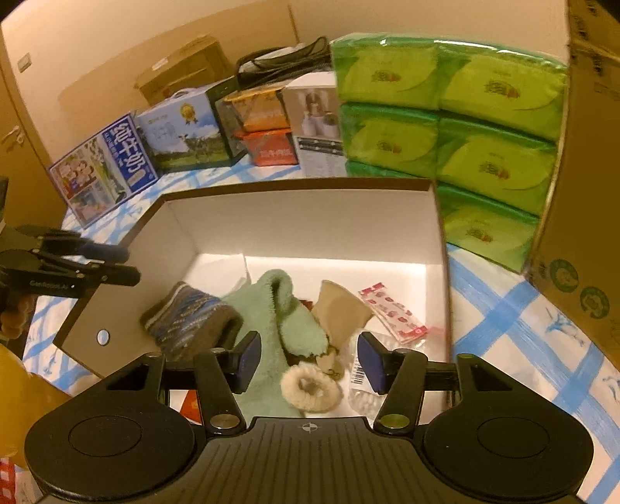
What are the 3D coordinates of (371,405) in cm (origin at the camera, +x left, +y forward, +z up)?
(-5.4, 22.6, -11.8)

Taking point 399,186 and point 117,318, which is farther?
point 117,318

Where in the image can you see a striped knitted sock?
[186, 314]

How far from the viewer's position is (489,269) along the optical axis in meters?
0.295

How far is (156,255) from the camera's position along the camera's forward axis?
0.353 metres

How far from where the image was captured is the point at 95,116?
1018 millimetres

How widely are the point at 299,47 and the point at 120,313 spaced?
4.378 ft

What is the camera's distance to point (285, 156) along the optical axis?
569mm

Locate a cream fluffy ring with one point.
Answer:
[310,387]

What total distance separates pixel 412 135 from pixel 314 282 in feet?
0.683

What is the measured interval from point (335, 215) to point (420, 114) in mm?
149

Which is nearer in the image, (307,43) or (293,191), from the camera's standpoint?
(293,191)

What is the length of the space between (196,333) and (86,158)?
666mm

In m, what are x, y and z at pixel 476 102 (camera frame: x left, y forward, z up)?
(-0.163, 0.213, 0.161)

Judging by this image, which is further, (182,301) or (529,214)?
(182,301)

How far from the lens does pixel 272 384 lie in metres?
0.243

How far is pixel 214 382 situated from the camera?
0.243ft

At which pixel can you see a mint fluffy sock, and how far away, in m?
(286, 310), 0.269 m

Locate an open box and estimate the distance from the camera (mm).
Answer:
[310, 225], 329 mm

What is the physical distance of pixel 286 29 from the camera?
121.3 centimetres

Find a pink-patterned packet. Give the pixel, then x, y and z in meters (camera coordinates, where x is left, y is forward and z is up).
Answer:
(391, 314), at (-0.084, 0.283, -0.047)

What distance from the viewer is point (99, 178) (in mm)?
618
